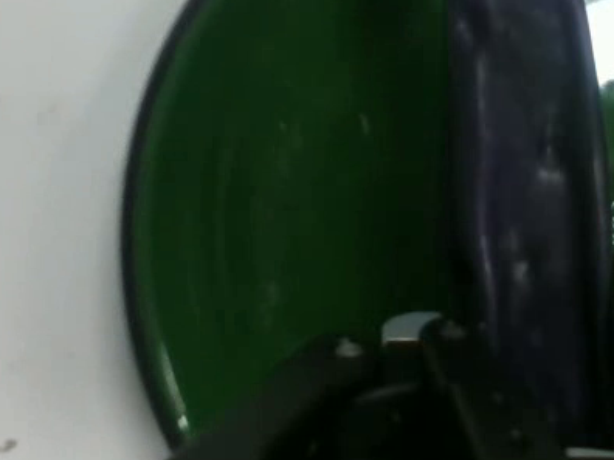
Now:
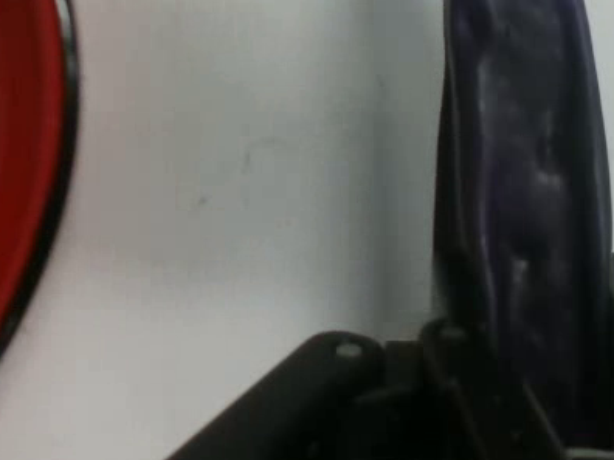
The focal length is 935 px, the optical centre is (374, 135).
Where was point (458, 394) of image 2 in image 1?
on the gripper
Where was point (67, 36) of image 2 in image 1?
out of view
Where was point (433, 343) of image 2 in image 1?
on the gripper
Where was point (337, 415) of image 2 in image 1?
on the gripper
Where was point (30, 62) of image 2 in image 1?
out of view
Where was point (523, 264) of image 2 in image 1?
moved
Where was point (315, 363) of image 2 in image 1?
on the gripper
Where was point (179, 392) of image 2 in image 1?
out of view
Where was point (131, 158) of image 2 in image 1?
out of view
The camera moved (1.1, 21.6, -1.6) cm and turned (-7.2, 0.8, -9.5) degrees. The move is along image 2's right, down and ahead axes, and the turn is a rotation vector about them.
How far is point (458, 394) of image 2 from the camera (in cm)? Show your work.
Same point in image 1: it moves with the camera, so can't triangulate
Estimated depth ≈ 11.4 cm
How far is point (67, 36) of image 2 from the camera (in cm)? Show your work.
Same point in image 1: out of view, so can't triangulate
Estimated depth ≈ 24.4 cm
